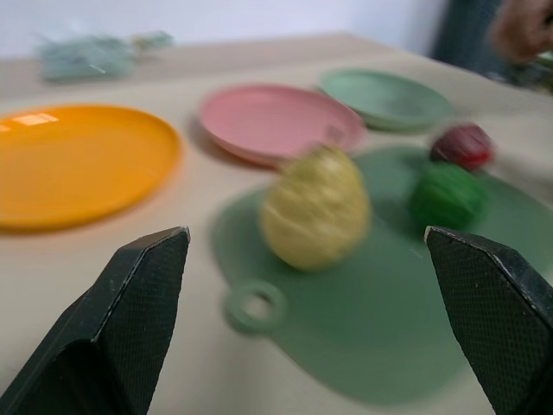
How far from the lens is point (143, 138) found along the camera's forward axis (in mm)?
351

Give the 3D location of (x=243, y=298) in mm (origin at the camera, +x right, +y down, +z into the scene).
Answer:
(-21, 56, 214)

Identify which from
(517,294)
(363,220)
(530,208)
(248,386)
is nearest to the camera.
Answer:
(517,294)

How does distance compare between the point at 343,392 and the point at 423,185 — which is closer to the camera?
the point at 343,392

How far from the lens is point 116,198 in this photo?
0.273 metres

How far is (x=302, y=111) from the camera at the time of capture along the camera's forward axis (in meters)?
0.450

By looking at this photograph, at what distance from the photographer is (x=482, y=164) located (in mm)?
335

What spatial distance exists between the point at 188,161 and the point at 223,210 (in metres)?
0.085

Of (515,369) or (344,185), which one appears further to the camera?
(344,185)

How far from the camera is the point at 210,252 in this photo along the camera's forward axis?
9.59 inches

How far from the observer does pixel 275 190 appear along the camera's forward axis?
0.691 ft

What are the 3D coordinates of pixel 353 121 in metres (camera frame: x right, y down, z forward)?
(0.092, -0.106, 0.410)

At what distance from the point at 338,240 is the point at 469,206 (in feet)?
0.380

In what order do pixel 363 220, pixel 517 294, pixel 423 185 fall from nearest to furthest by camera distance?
pixel 517 294, pixel 363 220, pixel 423 185

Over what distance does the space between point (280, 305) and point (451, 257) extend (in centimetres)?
14.1

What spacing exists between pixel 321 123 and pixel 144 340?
39.3 cm

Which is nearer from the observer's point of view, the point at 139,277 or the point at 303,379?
the point at 139,277

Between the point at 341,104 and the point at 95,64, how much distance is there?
1.159 feet

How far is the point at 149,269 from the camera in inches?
2.92

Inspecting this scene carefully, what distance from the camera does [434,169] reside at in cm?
26.8

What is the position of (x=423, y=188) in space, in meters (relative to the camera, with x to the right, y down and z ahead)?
(0.112, -0.017, 0.261)

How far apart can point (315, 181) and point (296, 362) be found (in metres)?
0.100

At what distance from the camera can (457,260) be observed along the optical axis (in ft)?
0.275
